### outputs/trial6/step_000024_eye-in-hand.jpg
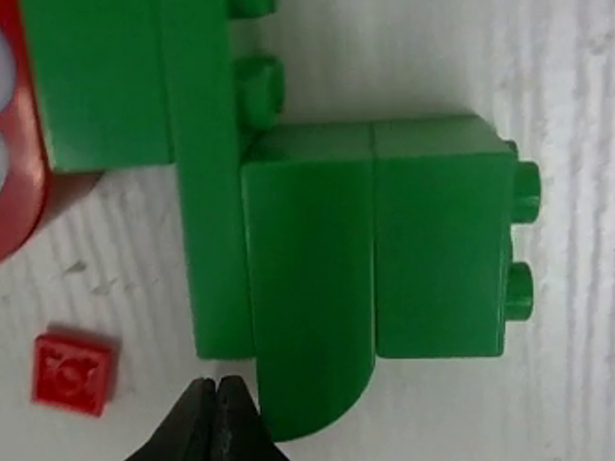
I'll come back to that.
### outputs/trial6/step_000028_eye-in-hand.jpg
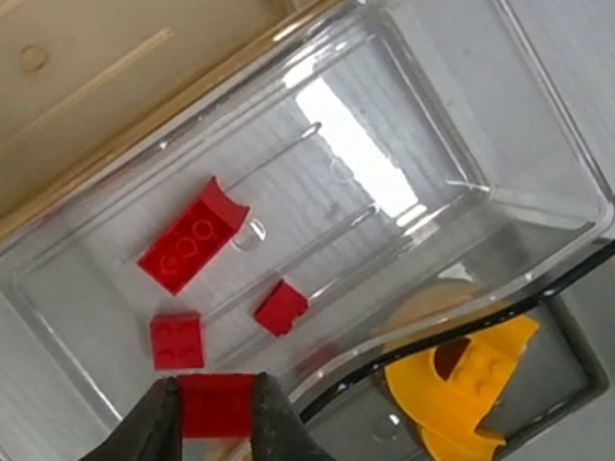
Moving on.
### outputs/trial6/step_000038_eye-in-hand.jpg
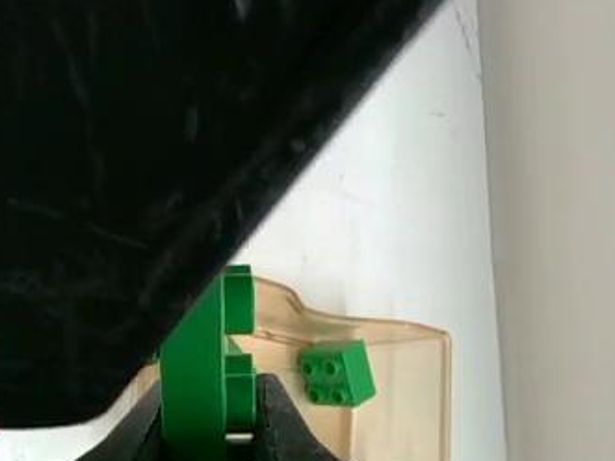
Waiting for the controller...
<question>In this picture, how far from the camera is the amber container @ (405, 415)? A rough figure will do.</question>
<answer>41 cm</answer>
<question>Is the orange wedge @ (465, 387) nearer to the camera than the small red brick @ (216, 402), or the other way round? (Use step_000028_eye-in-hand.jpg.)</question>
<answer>the small red brick</answer>
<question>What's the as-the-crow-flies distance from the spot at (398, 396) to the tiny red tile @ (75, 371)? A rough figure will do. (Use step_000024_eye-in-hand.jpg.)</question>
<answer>7 cm</answer>
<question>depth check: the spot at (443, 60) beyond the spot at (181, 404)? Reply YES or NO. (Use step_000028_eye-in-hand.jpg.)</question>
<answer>YES</answer>
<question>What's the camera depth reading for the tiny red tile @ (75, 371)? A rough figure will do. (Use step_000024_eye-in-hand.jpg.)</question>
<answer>15 cm</answer>
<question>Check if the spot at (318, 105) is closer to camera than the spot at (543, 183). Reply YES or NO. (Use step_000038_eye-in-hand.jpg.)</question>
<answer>YES</answer>
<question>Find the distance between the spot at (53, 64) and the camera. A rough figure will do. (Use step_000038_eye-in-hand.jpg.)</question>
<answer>5 cm</answer>
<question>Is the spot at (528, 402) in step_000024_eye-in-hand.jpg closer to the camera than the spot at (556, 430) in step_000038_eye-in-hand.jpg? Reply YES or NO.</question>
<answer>YES</answer>
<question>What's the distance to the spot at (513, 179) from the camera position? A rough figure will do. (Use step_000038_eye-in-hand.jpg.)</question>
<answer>61 cm</answer>
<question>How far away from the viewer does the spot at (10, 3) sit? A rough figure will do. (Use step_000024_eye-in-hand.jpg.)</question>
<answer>10 cm</answer>
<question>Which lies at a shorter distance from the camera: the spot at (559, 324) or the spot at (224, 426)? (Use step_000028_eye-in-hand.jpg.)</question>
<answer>the spot at (224, 426)</answer>
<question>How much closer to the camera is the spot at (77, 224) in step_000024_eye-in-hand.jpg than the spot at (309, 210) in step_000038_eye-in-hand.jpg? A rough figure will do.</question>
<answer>29 cm</answer>
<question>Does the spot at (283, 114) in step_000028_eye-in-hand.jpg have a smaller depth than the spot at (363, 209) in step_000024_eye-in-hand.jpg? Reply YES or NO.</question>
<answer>NO</answer>
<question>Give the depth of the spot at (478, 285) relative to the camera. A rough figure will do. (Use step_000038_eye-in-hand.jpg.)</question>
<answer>57 cm</answer>
